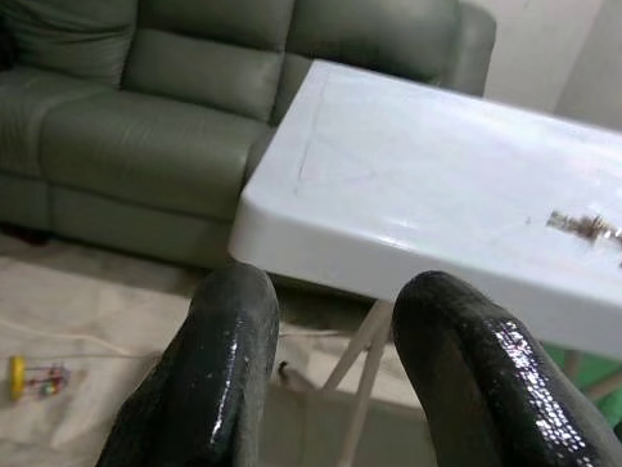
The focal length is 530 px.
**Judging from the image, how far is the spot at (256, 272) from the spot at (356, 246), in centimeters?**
24.1

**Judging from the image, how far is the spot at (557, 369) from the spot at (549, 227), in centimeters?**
41.6

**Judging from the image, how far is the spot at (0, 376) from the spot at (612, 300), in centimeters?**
112.4

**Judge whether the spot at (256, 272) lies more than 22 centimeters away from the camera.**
No.

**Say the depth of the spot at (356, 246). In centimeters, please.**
33.8

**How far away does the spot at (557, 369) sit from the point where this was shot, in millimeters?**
67

